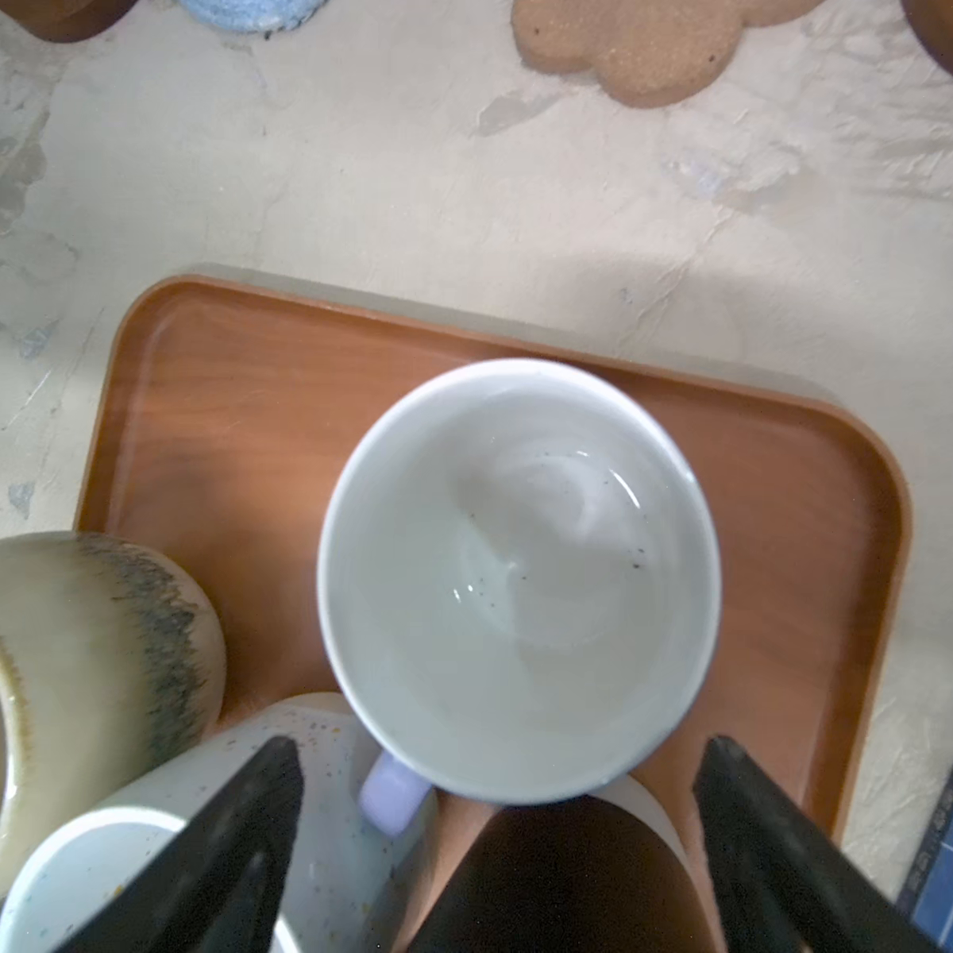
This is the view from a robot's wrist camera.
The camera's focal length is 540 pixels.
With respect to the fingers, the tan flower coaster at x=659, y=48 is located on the right.
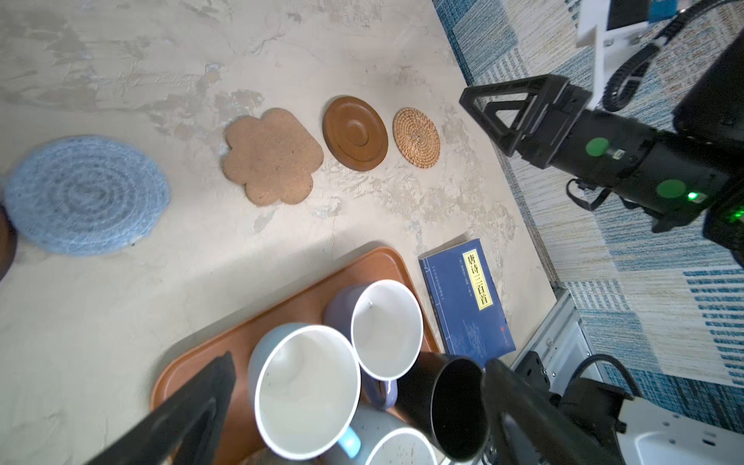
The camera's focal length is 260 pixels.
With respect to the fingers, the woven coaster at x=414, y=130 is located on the right.
